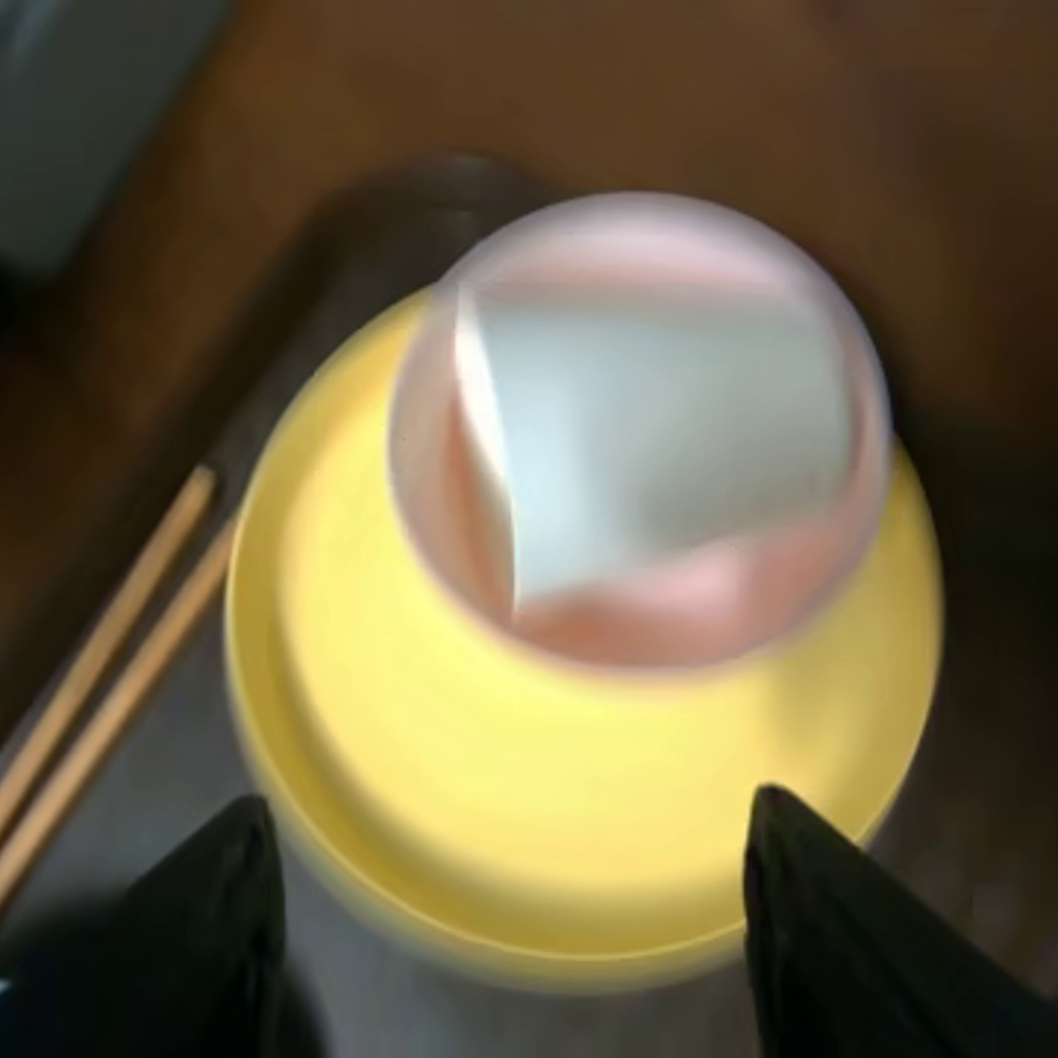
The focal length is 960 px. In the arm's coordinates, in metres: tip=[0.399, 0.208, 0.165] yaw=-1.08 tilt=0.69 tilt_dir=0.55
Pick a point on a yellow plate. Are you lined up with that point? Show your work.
Yellow plate: at (512, 792)
Spot straight below the gripper: (522, 814)
Error right in the image ~ -0.003 m
Error up in the image ~ 0.006 m
Image right, in the arm's axes = (cos(yaw), sin(yaw)) = (cos(-1.08), sin(-1.08)) = (0.471, -0.882)
Image up, in the arm's axes = (-sin(yaw), cos(yaw)) = (0.882, 0.471)
Move = error right * image right + error up * image up = -0.003 * (0.471, -0.882) + 0.006 * (0.882, 0.471) = (0.004, 0.005) m
Target = tip + move = (0.399, 0.208) + (0.004, 0.005) = (0.403, 0.213) m
Distance to move = sqrt(0.004**2 + 0.005**2) = 0.006 m
Lined up (within 0.02 m)? 0.006 < 0.02, so yes
